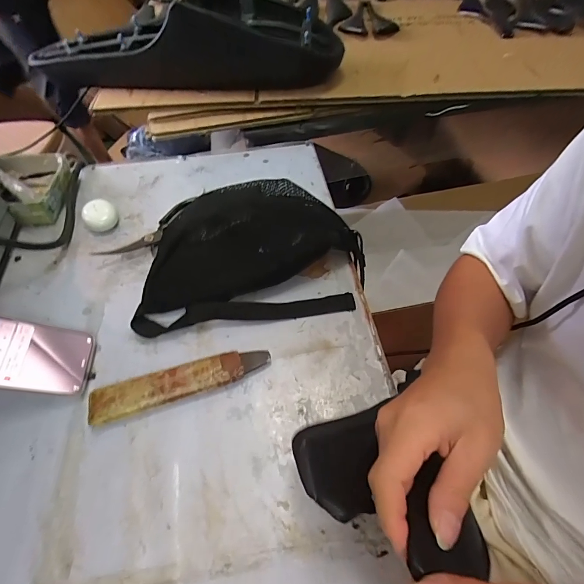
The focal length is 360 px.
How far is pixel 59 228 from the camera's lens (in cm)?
54.1

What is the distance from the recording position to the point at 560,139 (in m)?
0.94

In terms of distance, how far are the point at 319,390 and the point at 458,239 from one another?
882 millimetres

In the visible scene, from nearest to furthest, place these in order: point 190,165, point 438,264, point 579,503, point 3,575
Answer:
point 3,575
point 579,503
point 190,165
point 438,264

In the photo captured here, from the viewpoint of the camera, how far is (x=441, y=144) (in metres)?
0.98

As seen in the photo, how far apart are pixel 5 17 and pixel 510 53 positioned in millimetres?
1568

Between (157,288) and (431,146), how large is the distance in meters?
0.87

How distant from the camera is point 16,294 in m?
0.48

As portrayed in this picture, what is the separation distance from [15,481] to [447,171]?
1.28 meters

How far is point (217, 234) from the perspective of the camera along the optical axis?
443 mm

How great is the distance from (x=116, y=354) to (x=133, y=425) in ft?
0.29

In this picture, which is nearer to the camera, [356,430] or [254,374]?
[356,430]

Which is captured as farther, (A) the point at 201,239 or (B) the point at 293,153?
(B) the point at 293,153

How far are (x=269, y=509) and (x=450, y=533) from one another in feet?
0.55

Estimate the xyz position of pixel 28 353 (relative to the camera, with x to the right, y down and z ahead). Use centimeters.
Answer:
(-27.2, 6.4, 37.7)

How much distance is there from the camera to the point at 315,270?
477 mm

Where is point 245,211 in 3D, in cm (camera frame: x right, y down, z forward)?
(-5.7, -9.7, 44.1)

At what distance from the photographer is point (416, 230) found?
3.357 feet

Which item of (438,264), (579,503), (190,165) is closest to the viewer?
(579,503)

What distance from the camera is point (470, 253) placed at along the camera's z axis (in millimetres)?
439

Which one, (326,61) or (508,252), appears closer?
(508,252)

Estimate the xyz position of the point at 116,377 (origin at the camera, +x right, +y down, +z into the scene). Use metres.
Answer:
(-0.194, 0.095, 0.404)

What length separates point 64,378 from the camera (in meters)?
0.38
